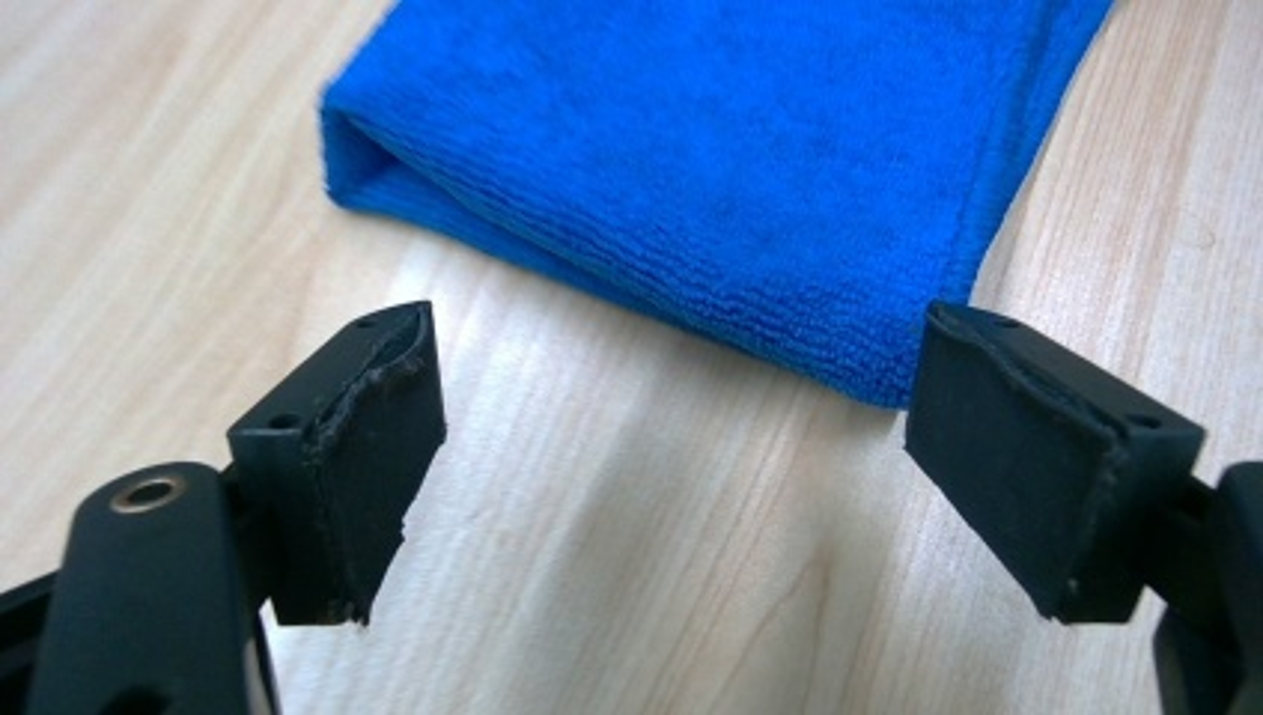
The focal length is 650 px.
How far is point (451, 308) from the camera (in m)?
0.151
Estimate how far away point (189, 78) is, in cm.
19.5
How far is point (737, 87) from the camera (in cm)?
15.5
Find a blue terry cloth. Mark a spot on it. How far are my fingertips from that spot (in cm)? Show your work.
Where the fingertips would meet: pixel (660, 329), depth: about 10.8 cm
Blue terry cloth: pixel (743, 159), depth: about 14.6 cm
Ahead = object depth - fingertip depth = 14.6 - 10.8 = 3.8 cm
Right of the fingertips: about 2.0 cm
Down from the fingertips: about -4.0 cm
Distance = sqrt(ahead^2 + right^2 + down^2) = sqrt(3.8^2 + 2.0^2 + (-4.0)^2) = 5.9 cm
